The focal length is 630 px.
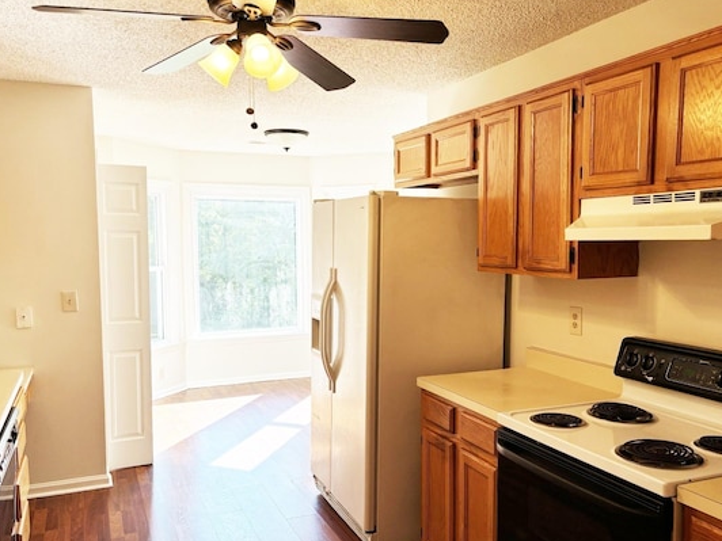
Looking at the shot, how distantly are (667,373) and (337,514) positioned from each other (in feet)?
6.44

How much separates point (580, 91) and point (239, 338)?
4.97 meters

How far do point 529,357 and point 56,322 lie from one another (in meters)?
2.67

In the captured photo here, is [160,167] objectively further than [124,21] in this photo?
Yes

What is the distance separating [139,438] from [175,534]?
1139 mm

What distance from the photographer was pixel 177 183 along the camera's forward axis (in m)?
6.28

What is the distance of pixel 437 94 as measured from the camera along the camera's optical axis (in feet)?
12.3

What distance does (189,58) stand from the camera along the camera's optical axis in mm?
2108

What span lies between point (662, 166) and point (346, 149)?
4.37m

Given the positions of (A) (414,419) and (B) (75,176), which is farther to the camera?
(B) (75,176)

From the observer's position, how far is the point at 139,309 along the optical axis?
13.6 feet

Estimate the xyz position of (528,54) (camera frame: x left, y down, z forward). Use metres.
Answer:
(-0.80, -1.03, 3.04)

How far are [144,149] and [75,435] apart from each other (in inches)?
119

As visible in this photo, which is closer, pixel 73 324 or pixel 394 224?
pixel 394 224

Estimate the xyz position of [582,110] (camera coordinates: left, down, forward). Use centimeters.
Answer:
(-84, -61, 240)

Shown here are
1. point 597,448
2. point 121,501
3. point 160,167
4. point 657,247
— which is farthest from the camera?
point 160,167

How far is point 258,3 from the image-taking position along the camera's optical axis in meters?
1.75

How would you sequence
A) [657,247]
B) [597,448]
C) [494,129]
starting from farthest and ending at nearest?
[494,129], [657,247], [597,448]

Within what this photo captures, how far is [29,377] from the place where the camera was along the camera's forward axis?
3.43m

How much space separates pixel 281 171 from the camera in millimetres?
6768

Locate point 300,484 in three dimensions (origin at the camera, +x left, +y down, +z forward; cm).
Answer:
(37, 132, 386)

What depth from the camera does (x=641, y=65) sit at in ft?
7.03

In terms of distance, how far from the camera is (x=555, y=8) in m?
2.47
